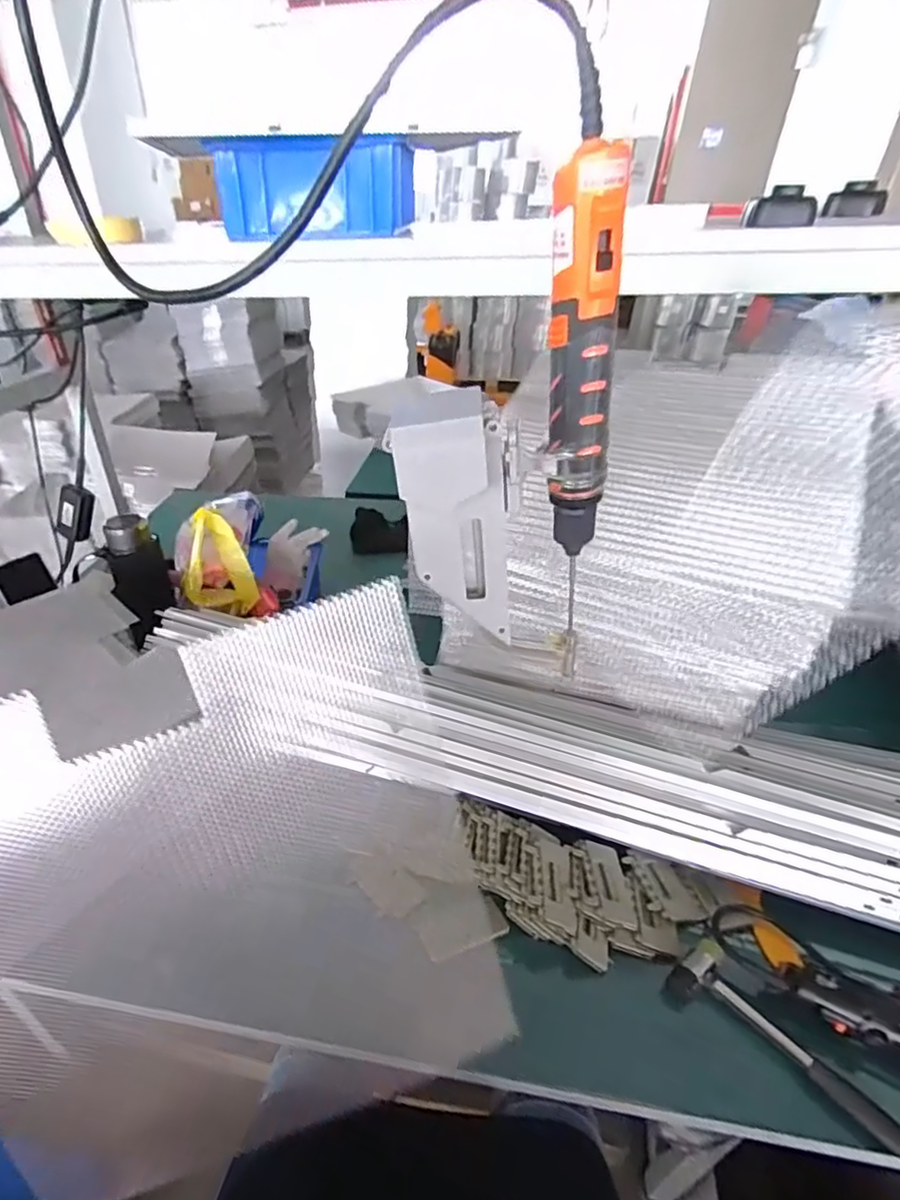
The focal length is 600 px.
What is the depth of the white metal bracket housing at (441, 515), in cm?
39.2
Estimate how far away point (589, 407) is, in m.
0.353
